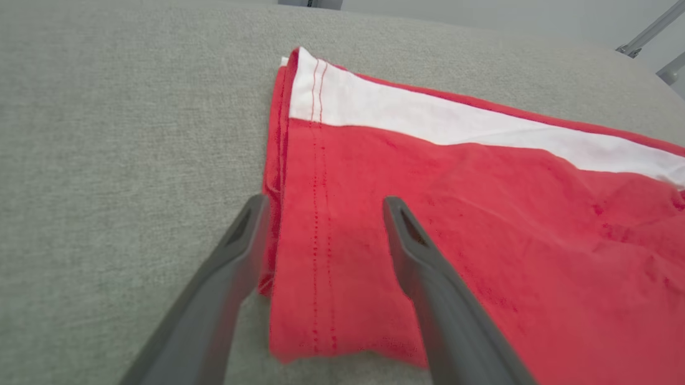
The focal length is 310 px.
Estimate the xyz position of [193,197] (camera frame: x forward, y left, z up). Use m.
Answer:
(0.127, 0.063, -0.002)

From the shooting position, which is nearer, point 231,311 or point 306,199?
point 231,311

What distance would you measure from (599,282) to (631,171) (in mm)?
113

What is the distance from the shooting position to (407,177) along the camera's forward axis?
0.156 metres

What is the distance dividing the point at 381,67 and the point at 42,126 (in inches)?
7.56

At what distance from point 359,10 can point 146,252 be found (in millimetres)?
582

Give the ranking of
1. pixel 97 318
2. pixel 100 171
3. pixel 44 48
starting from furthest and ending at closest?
pixel 44 48 > pixel 100 171 > pixel 97 318

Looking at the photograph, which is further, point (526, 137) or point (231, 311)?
point (526, 137)

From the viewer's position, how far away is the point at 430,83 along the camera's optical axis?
0.714ft

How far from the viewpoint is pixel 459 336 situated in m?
0.062

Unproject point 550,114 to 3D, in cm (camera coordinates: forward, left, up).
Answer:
(24.3, -16.8, 6.3)

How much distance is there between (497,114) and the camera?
0.680 feet

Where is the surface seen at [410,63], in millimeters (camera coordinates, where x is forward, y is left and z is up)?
(227, -51, 97)

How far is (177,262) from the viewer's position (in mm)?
113

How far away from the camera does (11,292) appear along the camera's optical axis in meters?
0.094

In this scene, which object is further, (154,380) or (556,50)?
(556,50)

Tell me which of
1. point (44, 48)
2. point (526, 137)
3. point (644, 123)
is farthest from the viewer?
point (644, 123)

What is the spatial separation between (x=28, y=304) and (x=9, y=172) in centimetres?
5.6

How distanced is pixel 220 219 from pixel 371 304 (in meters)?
0.070

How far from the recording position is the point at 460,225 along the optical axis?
0.467 feet

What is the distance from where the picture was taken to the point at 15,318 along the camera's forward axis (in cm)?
9.1

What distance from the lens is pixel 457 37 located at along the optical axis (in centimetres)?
28.4

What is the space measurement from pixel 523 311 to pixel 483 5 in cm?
70.6
